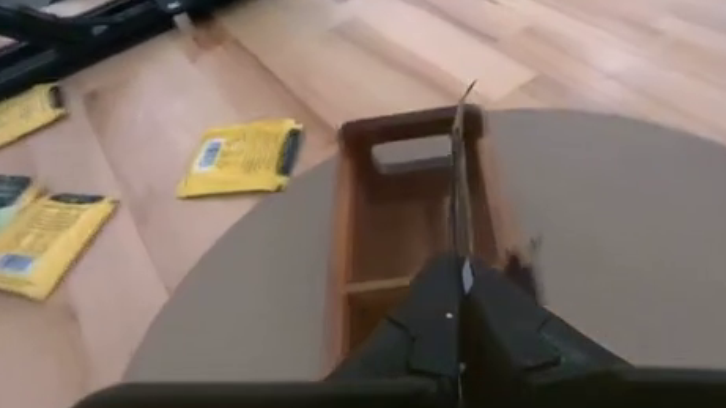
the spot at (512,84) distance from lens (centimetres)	34.3
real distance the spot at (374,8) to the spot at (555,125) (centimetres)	21.9
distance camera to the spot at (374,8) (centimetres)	45.0
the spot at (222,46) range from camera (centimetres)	45.8
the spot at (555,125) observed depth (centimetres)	30.8
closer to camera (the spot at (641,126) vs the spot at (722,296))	spot at (722,296)
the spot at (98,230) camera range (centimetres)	33.3
